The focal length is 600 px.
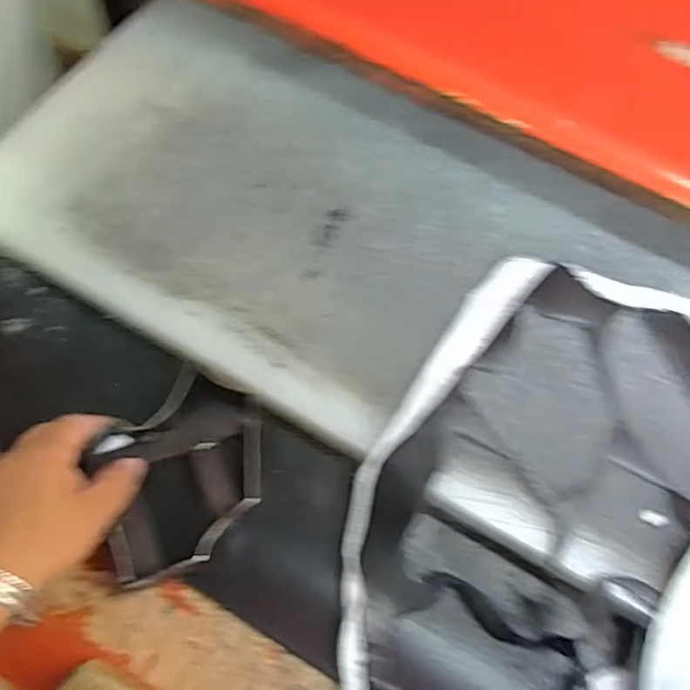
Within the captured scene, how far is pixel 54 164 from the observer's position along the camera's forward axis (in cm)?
50.3

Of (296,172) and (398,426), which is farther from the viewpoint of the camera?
(296,172)

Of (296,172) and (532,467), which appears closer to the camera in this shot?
(532,467)

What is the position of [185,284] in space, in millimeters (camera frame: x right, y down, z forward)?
(-126, -48, 474)

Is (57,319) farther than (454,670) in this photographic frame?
Yes

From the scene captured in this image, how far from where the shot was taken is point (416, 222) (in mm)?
515

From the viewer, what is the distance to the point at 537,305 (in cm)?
48.9

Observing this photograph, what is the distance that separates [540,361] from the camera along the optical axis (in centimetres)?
47.1

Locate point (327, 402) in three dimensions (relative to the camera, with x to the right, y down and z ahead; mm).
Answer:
(-13, 43, 447)

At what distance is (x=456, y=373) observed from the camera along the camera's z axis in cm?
46.1

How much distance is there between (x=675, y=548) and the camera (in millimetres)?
422

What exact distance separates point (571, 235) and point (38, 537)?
45.8cm

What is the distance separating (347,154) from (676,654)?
44.7 centimetres

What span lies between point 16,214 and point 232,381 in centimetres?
22.6

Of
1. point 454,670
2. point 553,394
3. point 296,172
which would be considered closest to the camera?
point 454,670

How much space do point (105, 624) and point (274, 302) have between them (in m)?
0.253

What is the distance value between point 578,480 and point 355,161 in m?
0.316

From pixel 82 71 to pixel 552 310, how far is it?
1.536 ft

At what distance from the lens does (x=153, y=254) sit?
0.478 m

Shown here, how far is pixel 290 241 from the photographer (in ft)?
1.633

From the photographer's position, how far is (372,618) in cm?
41.6

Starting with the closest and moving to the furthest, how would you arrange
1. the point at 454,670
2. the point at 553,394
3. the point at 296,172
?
1. the point at 454,670
2. the point at 553,394
3. the point at 296,172

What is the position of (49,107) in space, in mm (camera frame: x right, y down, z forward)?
(-259, -208, 526)
